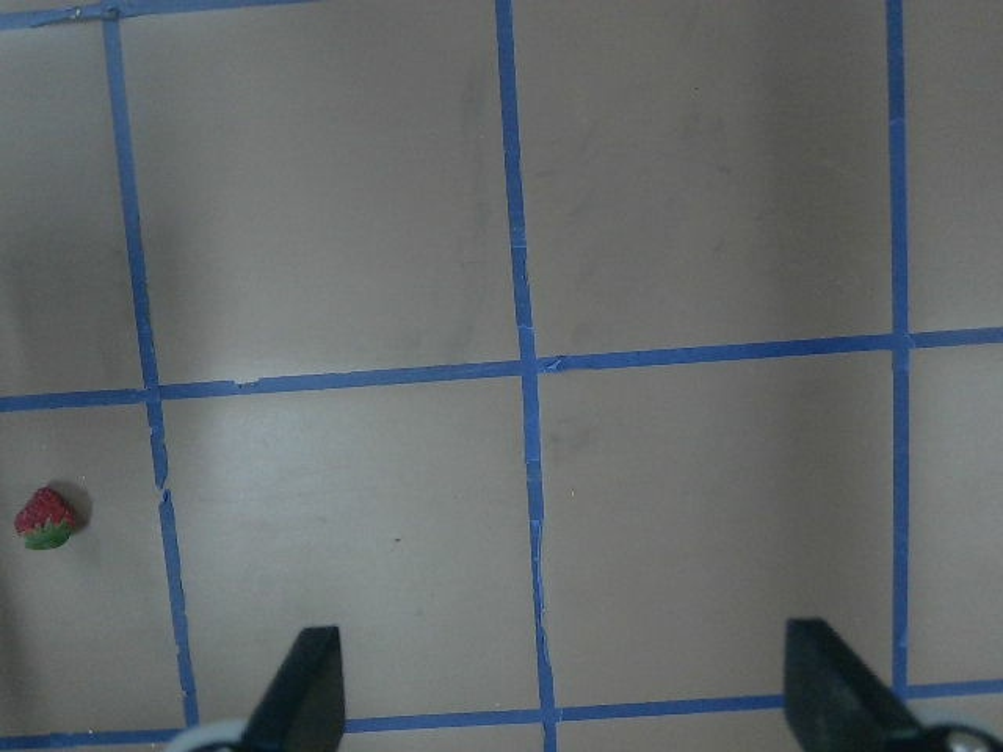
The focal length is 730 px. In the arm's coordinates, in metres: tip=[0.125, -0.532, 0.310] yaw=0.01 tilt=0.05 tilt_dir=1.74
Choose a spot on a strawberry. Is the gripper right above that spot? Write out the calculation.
Strawberry: pixel (47, 520)
Spot straight below the gripper: (532, 442)
Gap right in the image ≈ -0.305 m
Gap up in the image ≈ -0.041 m
Image right, in the arm's axes = (cos(yaw), sin(yaw)) = (cos(0.01), sin(0.01)) = (1.000, 0.010)
Image up, in the arm's axes = (-sin(yaw), cos(yaw)) = (-0.010, 1.000)
Move = gap right × image right + gap up × image up = -0.305 × (1.000, 0.010) + (-0.041) × (-0.010, 1.000) = (-0.305, -0.044) m
Target = tip + move = (0.125, -0.532) + (-0.305, -0.044) = (-0.180, -0.576) m
Length of the move = √((-0.305)² + (-0.044)²) = 0.308 m
Lined up (within 0.02 m)? 0.308 ≥ 0.02, so no
